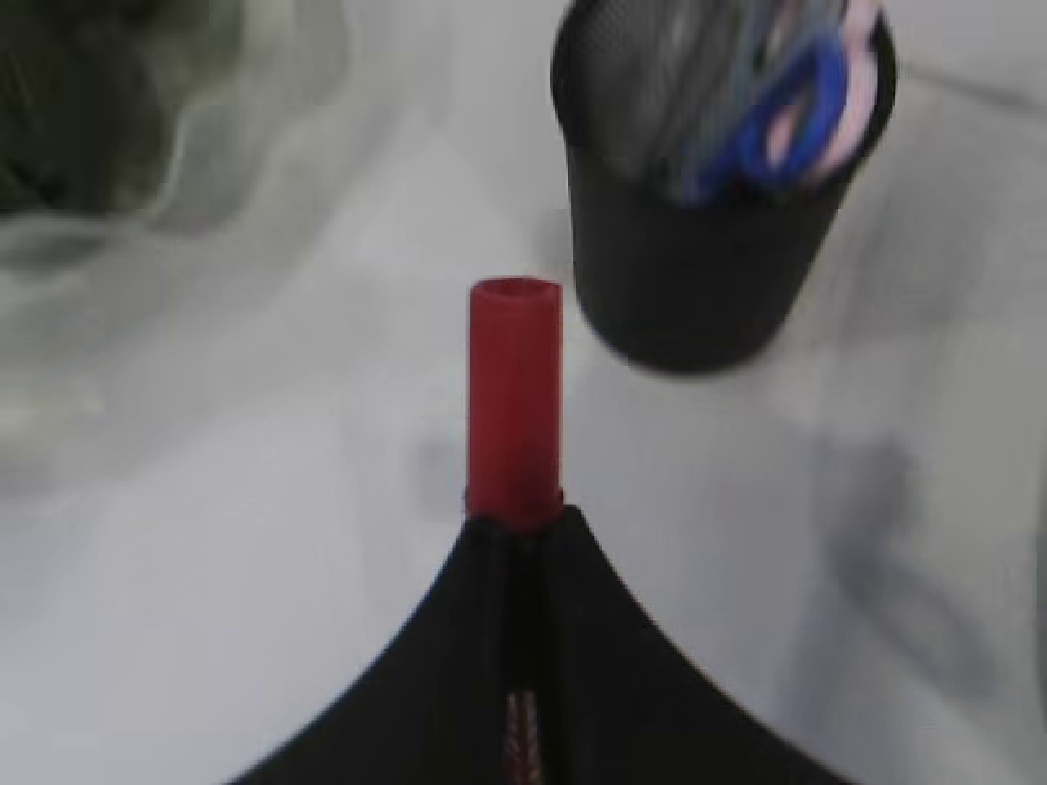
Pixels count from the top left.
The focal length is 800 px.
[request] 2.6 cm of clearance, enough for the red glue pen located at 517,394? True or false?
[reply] true
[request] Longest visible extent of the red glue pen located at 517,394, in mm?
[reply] about 33 mm
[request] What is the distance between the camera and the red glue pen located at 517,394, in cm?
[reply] about 10 cm
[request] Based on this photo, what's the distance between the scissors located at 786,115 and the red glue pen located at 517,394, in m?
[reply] about 0.13 m
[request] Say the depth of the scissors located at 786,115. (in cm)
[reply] about 20 cm
